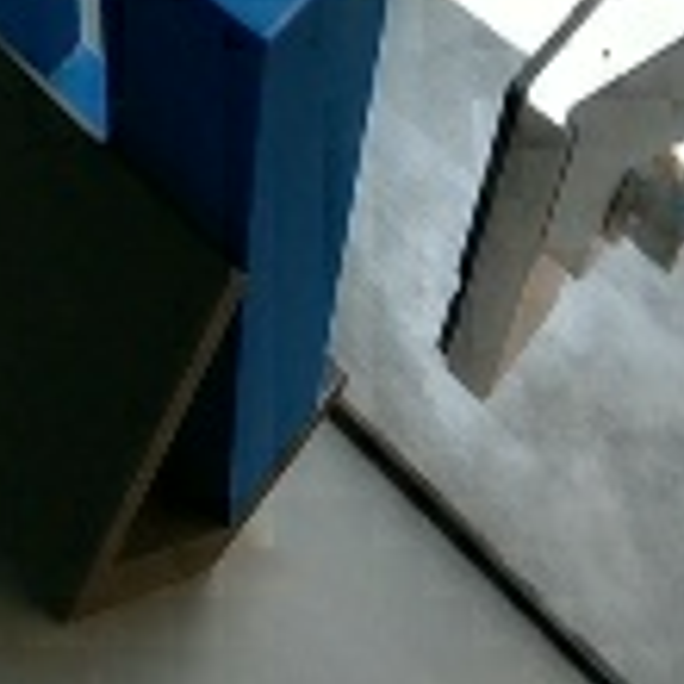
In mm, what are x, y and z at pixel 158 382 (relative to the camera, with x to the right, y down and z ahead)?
(-27, 4, 142)

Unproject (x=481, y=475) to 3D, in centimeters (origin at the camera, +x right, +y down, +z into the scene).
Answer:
(5.1, 3.7, 37.4)

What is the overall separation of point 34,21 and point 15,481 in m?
0.075

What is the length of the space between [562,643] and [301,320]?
0.213m

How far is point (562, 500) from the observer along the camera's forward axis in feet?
1.230

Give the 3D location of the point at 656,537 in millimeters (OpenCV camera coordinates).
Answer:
(113, 53, 376)

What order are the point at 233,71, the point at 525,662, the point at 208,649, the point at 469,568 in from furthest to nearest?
the point at 469,568
the point at 525,662
the point at 208,649
the point at 233,71

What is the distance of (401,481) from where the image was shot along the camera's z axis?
37.3 cm

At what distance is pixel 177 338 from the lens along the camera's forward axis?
14.1 cm

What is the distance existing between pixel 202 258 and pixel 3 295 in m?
0.035

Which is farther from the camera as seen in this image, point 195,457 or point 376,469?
point 376,469

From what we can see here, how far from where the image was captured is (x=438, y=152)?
0.450 m

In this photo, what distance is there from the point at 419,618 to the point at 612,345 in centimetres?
17.8

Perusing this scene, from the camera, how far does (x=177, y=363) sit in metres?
0.141

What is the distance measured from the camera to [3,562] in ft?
0.482

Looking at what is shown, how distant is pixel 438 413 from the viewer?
38.3cm

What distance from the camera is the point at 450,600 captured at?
308 mm

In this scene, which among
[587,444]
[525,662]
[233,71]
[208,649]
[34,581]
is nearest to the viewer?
[233,71]

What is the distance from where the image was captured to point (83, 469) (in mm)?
145

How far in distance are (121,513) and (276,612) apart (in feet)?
0.226

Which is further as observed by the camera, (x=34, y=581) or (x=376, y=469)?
(x=376, y=469)

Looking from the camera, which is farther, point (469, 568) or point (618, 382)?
point (618, 382)

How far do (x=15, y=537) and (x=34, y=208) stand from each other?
3.9cm
